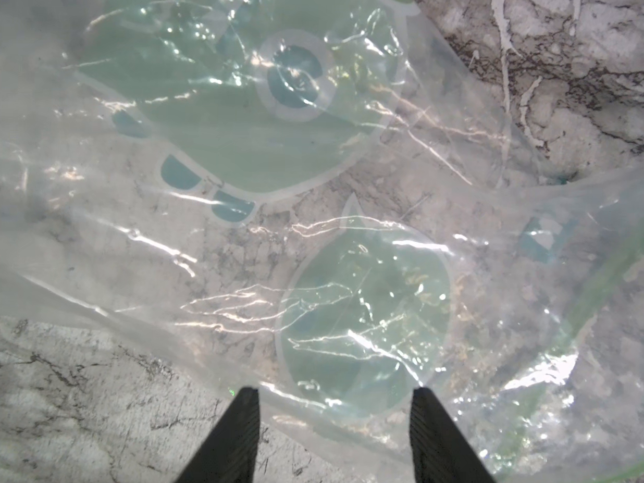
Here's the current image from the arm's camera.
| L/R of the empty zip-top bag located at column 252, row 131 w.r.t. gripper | left |
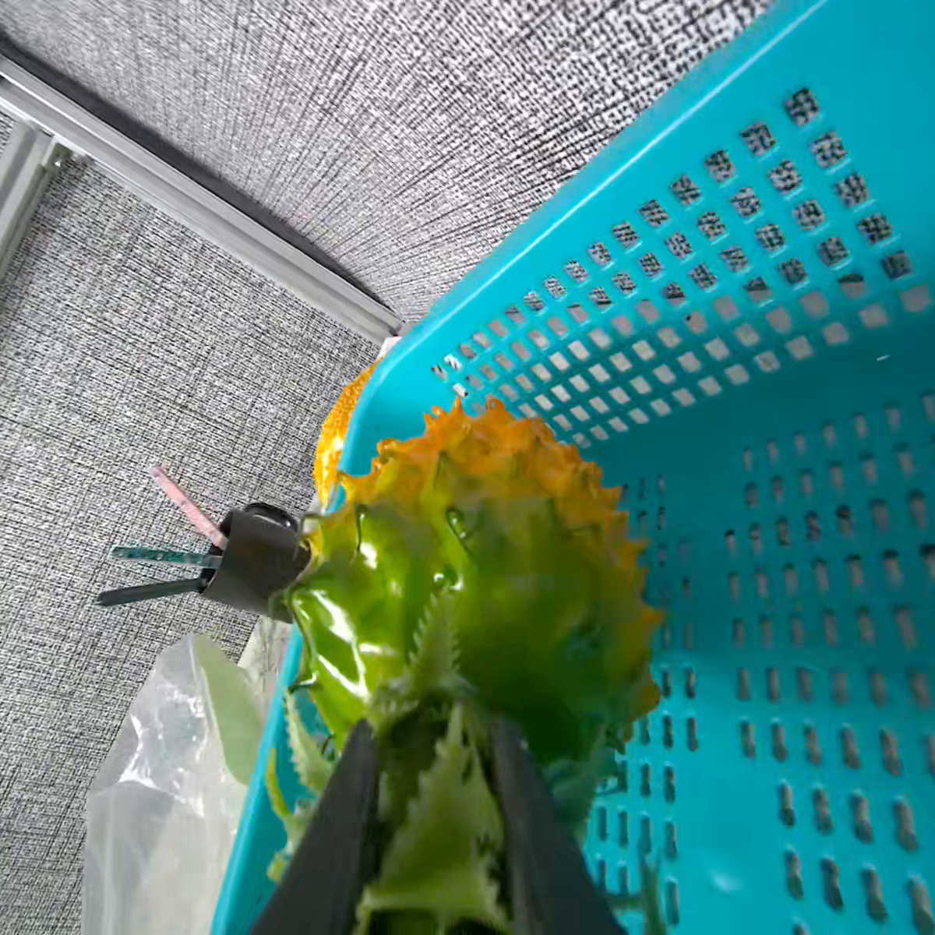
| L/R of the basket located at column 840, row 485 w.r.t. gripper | right |
